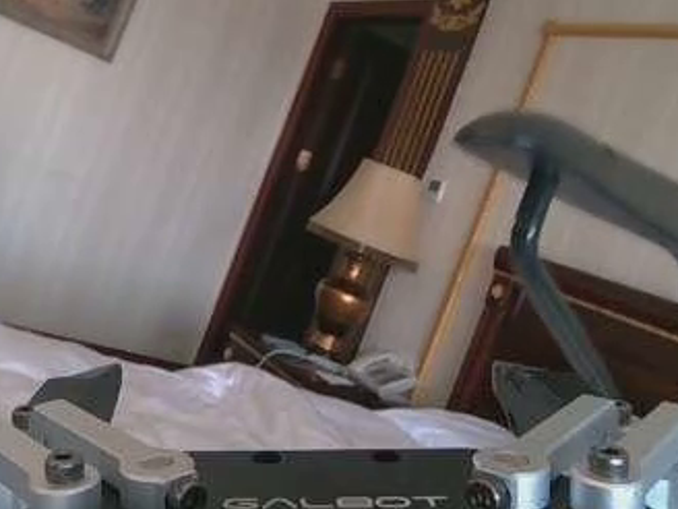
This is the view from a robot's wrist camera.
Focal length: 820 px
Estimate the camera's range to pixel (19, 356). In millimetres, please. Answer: around 1591 mm
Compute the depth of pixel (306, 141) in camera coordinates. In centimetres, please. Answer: around 415.9 cm
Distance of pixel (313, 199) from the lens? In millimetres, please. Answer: around 4179 mm
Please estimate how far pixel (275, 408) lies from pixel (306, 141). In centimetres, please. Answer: around 248.1 cm
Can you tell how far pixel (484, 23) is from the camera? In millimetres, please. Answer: around 3203 mm
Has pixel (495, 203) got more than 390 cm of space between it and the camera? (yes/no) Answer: no
